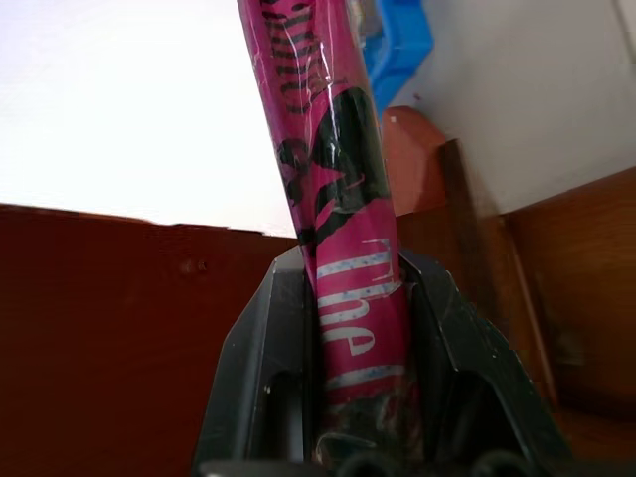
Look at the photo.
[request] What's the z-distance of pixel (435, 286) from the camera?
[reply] Its depth is about 2.8 inches.
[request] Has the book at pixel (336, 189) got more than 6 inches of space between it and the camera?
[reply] No
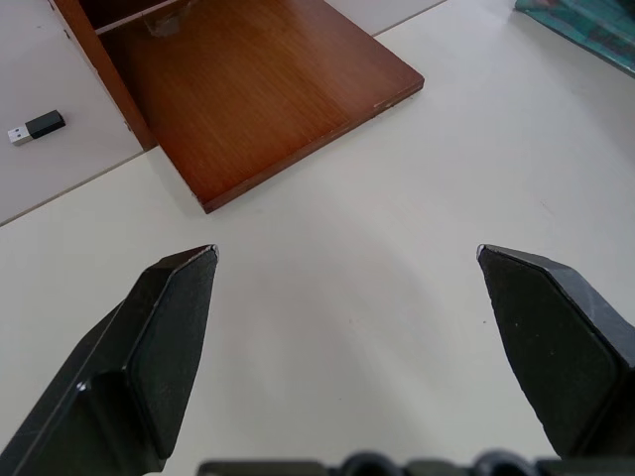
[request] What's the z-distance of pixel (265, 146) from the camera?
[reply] Its depth is about 9.3 inches.
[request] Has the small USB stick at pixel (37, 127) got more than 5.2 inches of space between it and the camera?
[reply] Yes
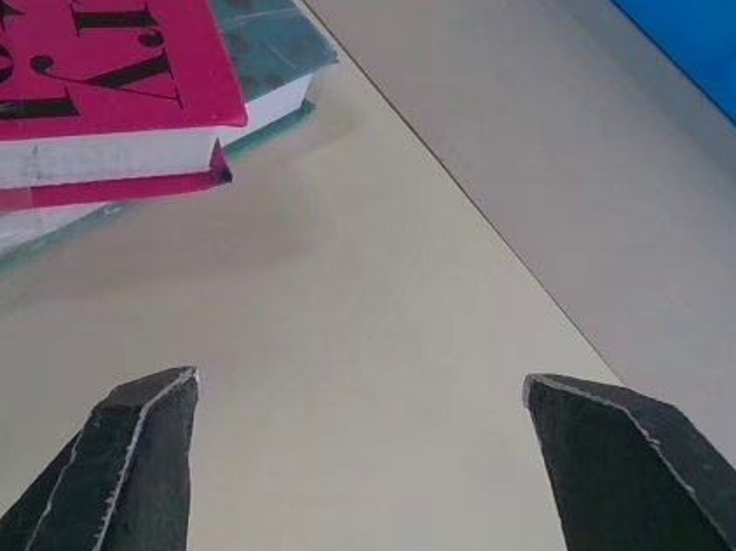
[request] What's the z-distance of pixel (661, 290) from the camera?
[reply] Its depth is about 11.7 inches.
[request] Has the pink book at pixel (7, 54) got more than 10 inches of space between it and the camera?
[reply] No
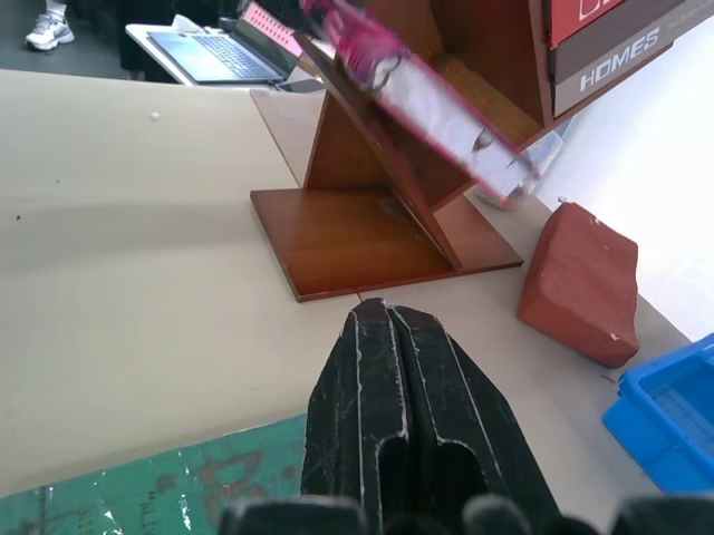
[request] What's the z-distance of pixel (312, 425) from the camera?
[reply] Its depth is about 2.5 inches.
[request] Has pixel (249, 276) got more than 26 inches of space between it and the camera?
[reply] No
